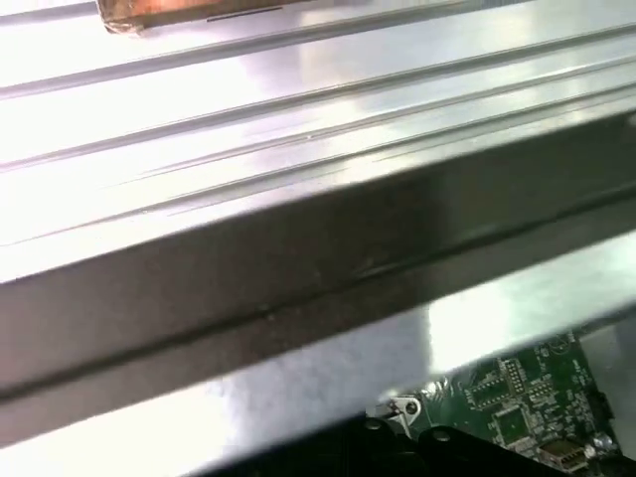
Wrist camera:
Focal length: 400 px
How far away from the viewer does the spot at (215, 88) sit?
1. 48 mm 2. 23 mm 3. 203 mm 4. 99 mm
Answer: 3.
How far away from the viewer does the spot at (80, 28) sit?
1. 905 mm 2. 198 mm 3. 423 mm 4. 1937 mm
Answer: 2.
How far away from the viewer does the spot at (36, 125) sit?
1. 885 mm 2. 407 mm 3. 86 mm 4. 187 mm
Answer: 4.
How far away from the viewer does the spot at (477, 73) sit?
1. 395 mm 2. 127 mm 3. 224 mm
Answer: 3.
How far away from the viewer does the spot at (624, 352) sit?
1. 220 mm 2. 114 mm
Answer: 1.
